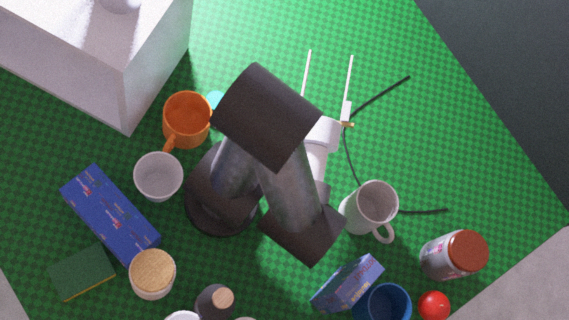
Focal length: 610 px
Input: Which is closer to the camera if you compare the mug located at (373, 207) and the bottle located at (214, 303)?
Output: the bottle
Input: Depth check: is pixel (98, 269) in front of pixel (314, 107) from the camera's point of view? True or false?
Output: false
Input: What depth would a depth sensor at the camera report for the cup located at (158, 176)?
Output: 116.2 cm
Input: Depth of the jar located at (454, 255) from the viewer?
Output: 109.4 cm
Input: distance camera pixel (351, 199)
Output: 114.2 cm
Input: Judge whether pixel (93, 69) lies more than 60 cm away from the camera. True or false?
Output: true
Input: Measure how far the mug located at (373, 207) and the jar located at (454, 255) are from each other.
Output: 20.1 cm
